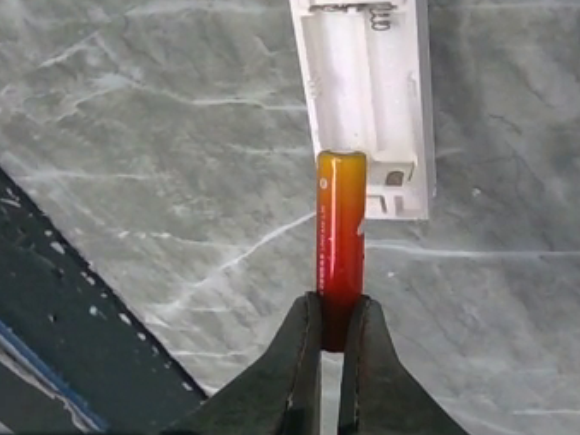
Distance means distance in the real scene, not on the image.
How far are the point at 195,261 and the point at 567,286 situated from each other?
5.02 inches

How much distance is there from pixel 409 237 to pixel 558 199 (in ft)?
0.156

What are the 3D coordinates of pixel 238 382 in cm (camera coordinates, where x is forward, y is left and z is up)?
(9.1, 0.7, -2.2)

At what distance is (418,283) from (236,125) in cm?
7.9

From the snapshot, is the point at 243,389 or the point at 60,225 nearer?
the point at 243,389

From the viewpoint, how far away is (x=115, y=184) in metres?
0.234

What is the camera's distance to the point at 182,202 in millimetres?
231

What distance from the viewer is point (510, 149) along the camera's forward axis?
7.25 inches

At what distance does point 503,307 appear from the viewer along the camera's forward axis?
21.9 centimetres

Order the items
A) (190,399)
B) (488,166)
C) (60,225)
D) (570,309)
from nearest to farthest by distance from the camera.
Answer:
1. (488,166)
2. (570,309)
3. (60,225)
4. (190,399)

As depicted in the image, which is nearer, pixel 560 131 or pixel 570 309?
pixel 560 131

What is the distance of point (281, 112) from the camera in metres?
0.199

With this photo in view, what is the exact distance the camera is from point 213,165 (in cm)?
21.8

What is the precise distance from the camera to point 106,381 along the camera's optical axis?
30.2 cm

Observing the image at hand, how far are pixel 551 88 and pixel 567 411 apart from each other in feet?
0.430

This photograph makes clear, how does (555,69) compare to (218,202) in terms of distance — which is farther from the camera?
(218,202)

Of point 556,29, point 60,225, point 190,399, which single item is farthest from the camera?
point 190,399

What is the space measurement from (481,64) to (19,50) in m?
0.138

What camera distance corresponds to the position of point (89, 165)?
23.3 centimetres

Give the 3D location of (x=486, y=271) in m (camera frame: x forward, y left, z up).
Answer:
(0.212, -0.063, -0.017)

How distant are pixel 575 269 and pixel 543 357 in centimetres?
4.1

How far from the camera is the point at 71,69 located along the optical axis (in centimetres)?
21.1

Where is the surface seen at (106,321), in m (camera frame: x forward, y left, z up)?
(0.279, 0.073, -0.042)
